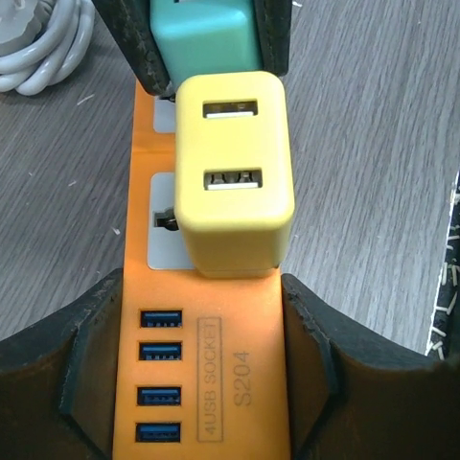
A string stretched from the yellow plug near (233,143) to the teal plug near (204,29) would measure 0.028m.
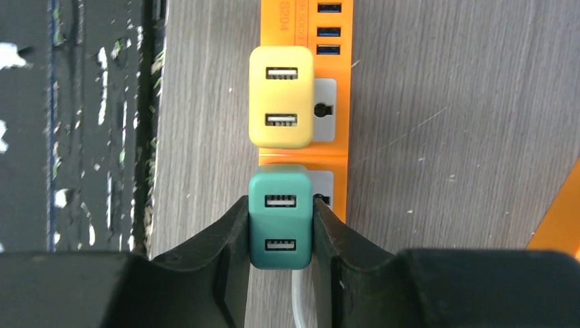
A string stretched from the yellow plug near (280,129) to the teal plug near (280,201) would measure 0.028m.
